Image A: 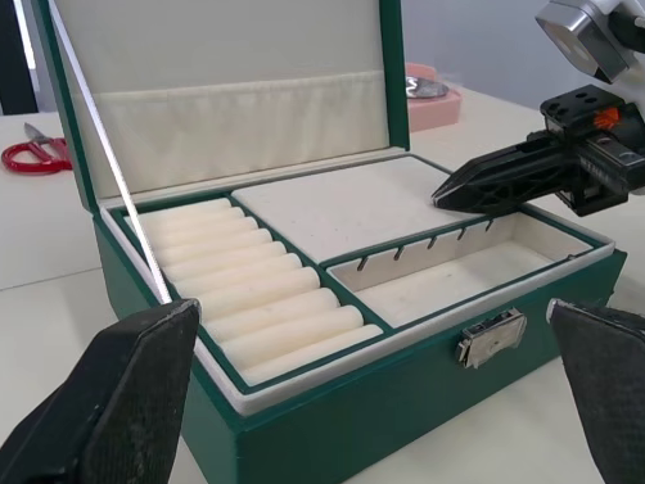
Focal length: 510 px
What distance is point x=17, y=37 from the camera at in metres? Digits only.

0.981

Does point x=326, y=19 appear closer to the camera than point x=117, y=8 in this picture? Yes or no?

No

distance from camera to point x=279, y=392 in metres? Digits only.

0.160

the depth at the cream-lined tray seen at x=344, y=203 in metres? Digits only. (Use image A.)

0.292

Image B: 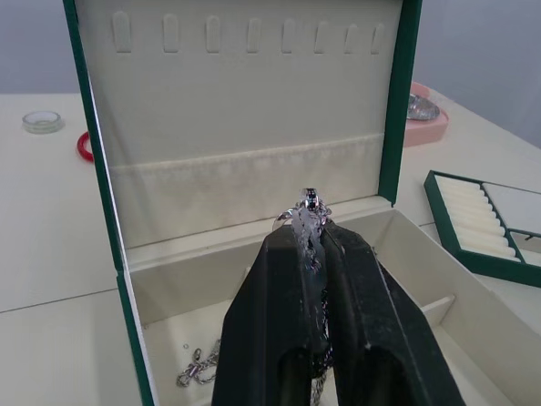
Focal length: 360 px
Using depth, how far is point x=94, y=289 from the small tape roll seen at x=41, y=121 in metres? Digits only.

0.298

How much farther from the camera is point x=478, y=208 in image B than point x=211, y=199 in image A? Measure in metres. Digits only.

0.109

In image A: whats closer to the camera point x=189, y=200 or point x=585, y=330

point x=585, y=330

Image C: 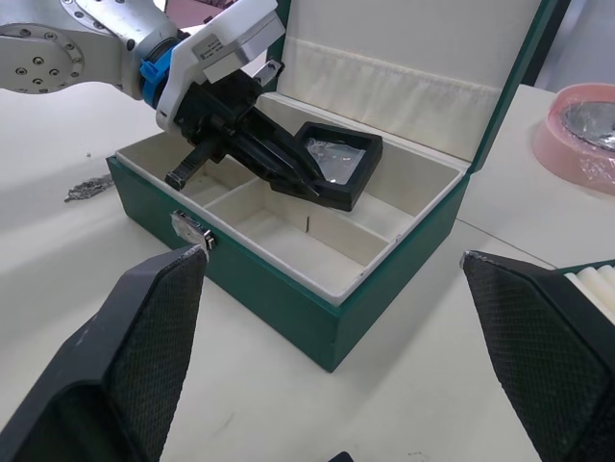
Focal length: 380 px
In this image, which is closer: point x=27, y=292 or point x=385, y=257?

point x=385, y=257

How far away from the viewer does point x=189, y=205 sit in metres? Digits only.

0.240

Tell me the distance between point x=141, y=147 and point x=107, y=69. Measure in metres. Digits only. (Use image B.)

0.046

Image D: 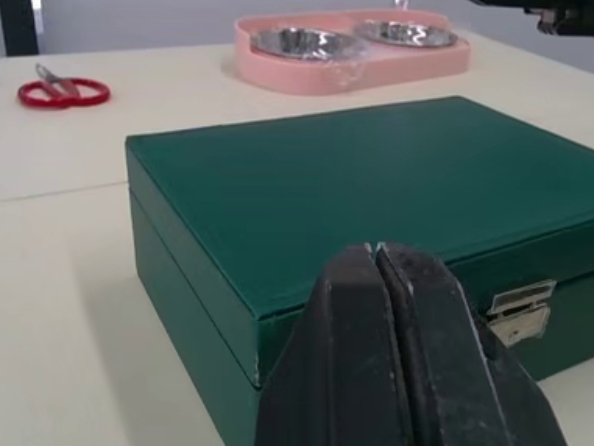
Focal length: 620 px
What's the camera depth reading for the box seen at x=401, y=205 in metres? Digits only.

0.257

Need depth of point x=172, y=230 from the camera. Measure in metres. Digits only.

0.264

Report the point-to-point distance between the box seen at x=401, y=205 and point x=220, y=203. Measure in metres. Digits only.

0.075

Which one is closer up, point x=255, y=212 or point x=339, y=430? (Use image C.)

point x=339, y=430

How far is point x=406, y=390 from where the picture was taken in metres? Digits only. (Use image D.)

0.063

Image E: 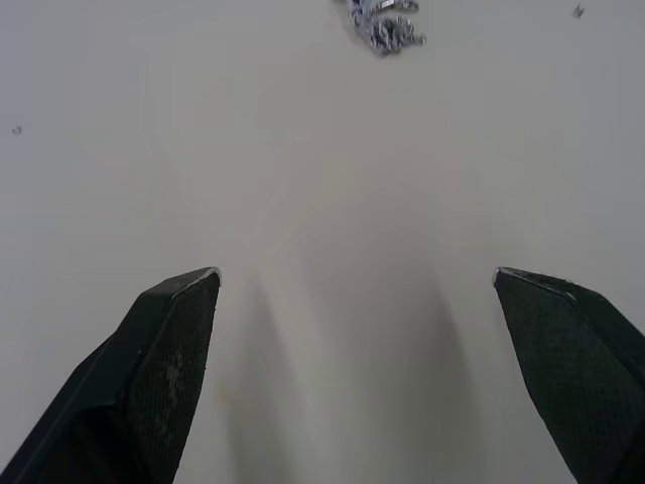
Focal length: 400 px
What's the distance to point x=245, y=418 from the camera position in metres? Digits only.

0.114

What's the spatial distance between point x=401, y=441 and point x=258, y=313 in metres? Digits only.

0.055

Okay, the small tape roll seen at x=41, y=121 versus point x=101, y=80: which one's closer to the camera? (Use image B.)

point x=101, y=80

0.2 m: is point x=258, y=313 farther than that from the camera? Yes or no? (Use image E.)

No

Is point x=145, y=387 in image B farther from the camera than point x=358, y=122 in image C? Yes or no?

No

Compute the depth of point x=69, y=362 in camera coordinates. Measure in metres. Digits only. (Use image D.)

0.292

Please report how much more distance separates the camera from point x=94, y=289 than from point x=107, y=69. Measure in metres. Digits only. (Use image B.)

0.078

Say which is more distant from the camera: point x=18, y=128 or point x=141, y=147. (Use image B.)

point x=18, y=128

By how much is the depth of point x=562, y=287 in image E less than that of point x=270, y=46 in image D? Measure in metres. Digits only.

0.671

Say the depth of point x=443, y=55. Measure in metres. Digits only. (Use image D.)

0.743

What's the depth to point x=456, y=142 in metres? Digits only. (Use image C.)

0.297

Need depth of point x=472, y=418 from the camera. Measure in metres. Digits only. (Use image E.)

0.105

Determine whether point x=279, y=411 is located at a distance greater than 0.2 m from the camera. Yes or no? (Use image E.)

No

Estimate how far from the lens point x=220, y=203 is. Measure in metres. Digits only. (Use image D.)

0.256

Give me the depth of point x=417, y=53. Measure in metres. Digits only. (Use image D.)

0.723

